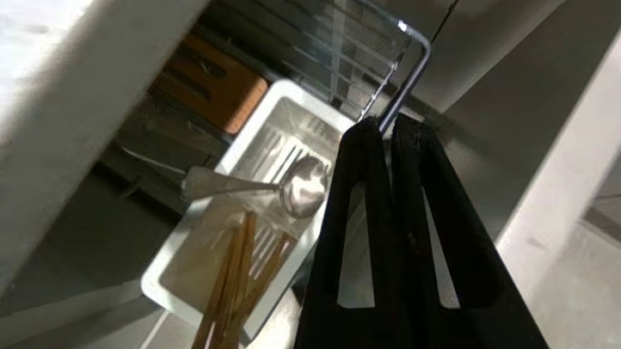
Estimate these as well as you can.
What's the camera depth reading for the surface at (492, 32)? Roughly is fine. 494 millimetres
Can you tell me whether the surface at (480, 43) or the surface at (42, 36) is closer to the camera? the surface at (42, 36)
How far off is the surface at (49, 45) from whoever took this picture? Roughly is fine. 122 millimetres
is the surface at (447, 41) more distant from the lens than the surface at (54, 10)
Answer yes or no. yes
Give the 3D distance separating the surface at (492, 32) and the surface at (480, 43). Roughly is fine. 31 millimetres
